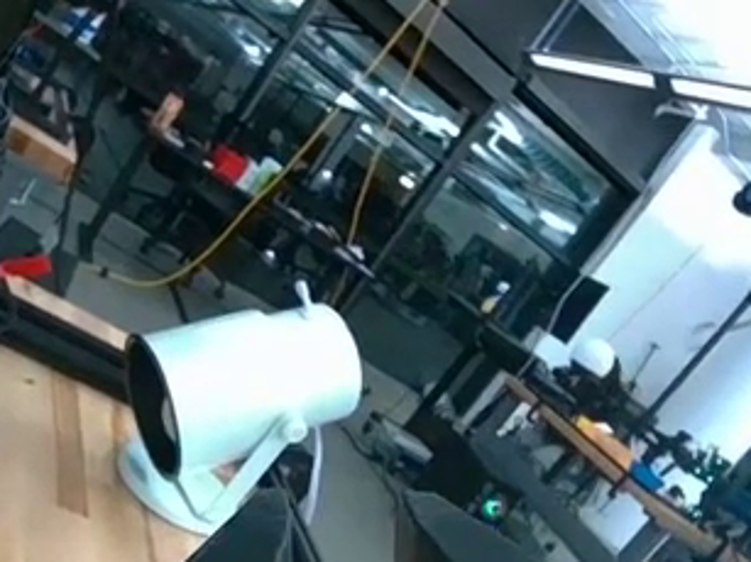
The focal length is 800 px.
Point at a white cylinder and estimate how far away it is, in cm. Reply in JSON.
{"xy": [245, 367], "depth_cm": 54.9}
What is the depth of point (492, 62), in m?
4.202
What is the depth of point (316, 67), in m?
3.988
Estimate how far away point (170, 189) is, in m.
3.979
